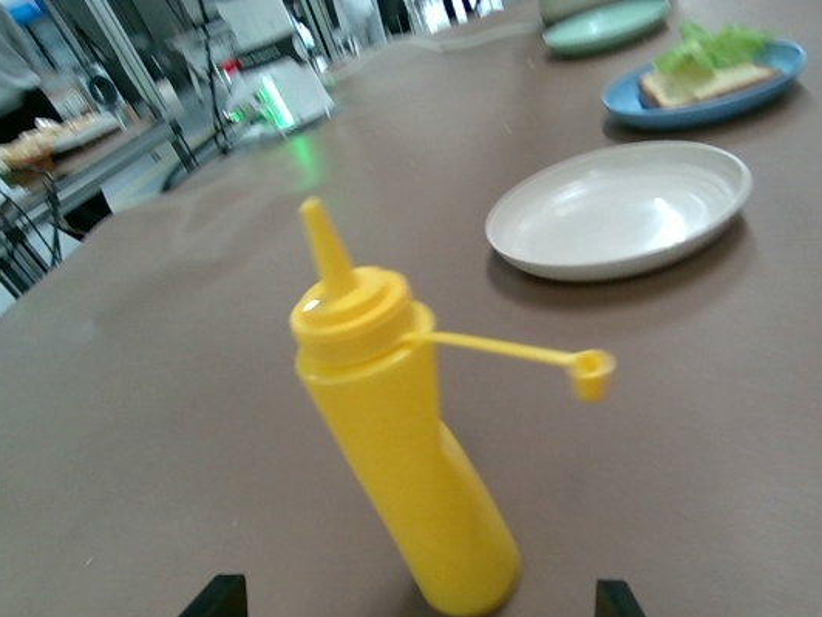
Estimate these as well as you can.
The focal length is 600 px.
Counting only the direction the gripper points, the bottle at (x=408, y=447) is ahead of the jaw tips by 4 cm.
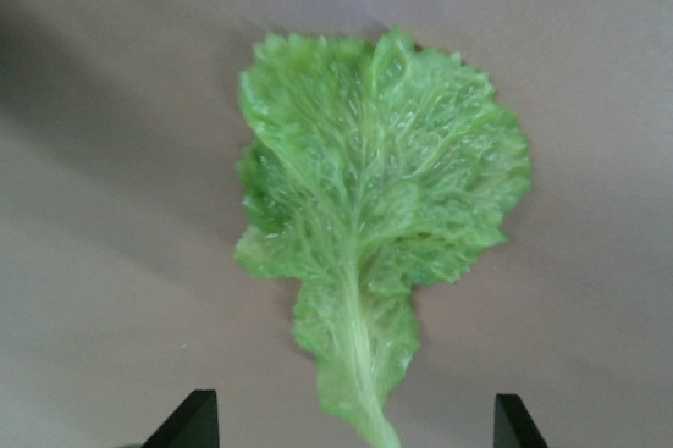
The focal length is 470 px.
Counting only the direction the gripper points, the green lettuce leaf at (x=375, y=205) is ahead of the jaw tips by 2 cm.
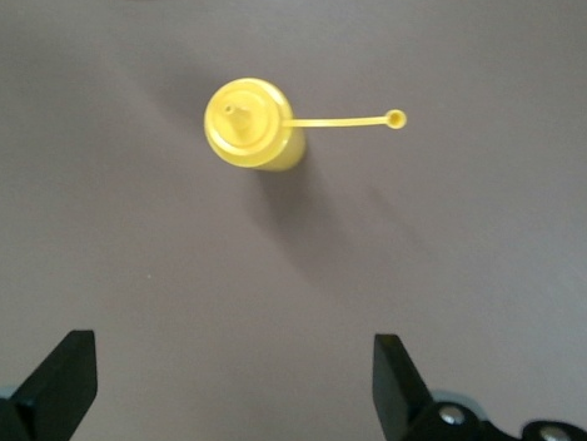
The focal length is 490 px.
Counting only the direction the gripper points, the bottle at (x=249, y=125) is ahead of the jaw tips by 9 cm.
